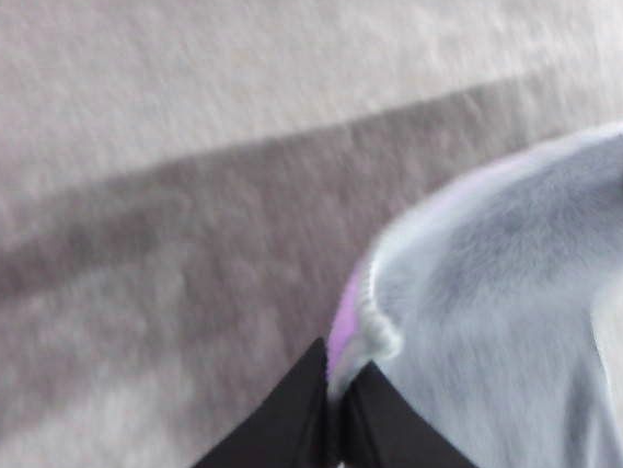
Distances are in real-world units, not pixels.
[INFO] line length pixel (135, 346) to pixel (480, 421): 0.157 meters.
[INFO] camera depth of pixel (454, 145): 0.235 meters.
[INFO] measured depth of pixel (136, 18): 0.159 meters.
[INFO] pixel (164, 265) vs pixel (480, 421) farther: Pixel (480, 421).
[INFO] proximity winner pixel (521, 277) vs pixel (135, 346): Pixel (135, 346).
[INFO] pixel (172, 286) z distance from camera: 0.157 meters.
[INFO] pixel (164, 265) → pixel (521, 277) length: 0.177 meters.
